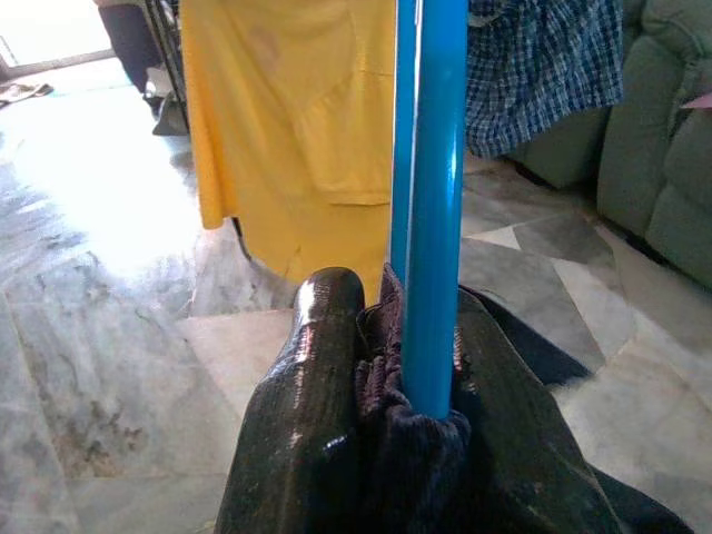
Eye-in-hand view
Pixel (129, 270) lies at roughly 119 cm from the camera.
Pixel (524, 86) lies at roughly 76 cm from the camera.
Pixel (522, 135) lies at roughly 82 cm from the camera.
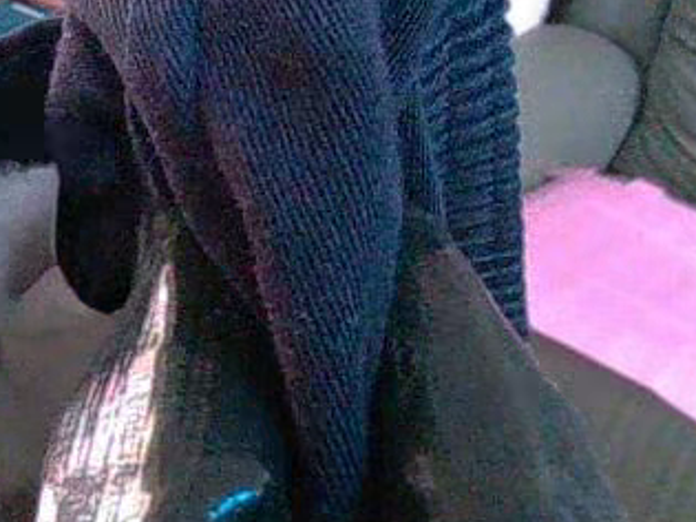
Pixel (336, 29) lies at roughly 7 cm from the camera.
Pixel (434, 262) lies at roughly 7 cm from the camera.
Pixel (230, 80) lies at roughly 6 cm from the camera.
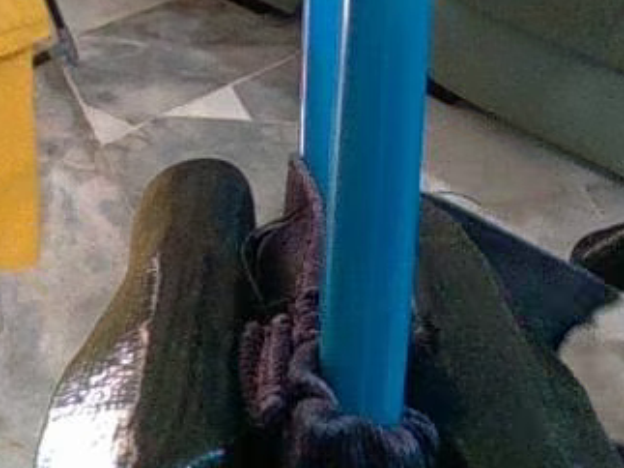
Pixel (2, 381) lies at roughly 90 cm from the camera.
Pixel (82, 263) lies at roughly 102 cm from the camera.
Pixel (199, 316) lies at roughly 7 cm from the camera.
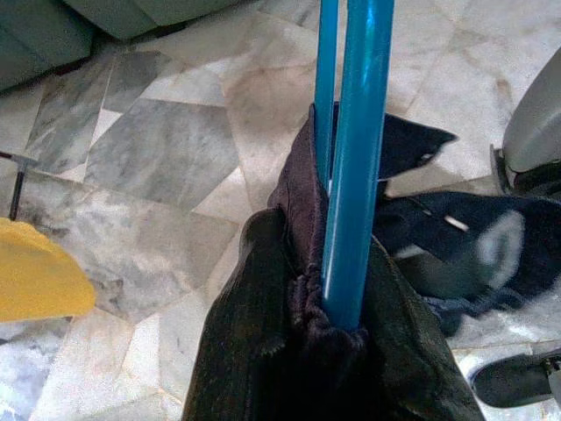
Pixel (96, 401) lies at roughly 82 cm from the camera.
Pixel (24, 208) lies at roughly 110 cm from the camera.
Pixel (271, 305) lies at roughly 6 cm from the camera.
